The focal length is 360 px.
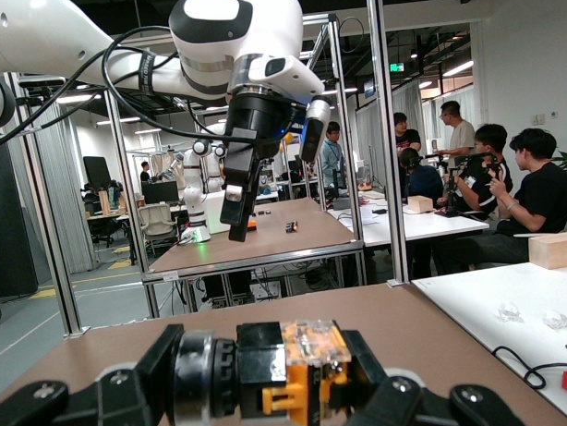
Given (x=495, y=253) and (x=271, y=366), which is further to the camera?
(x=495, y=253)

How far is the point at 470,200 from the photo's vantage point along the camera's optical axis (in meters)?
2.76

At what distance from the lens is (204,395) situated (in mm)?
125

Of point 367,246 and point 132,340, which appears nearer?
point 132,340

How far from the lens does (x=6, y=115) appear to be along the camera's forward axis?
0.58m

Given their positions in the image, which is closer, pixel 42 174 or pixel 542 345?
pixel 542 345

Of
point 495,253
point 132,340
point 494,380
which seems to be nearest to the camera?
point 494,380

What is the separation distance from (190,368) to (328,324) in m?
0.06

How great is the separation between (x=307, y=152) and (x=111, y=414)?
33.9cm

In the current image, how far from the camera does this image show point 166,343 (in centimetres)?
13.6

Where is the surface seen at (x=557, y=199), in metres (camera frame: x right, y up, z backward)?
(1.551, 0.078, -1.974)

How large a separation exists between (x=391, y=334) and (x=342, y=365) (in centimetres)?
88.9

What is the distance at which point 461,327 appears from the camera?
916 millimetres

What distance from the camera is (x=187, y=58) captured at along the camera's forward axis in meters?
0.41

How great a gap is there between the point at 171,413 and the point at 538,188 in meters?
2.45

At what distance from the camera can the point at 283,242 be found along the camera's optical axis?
2146 mm

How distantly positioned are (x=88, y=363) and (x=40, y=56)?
906mm

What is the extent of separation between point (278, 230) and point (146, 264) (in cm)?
92.9

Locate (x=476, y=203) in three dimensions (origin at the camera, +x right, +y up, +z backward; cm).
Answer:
(149.0, 7.1, -272.1)

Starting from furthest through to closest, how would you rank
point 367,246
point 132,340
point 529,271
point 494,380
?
point 367,246 > point 529,271 > point 132,340 > point 494,380

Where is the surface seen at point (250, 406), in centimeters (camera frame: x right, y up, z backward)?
(-1.1, -6.8, -12.5)

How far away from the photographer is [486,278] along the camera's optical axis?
3.934 ft

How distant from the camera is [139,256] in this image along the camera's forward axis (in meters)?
1.96
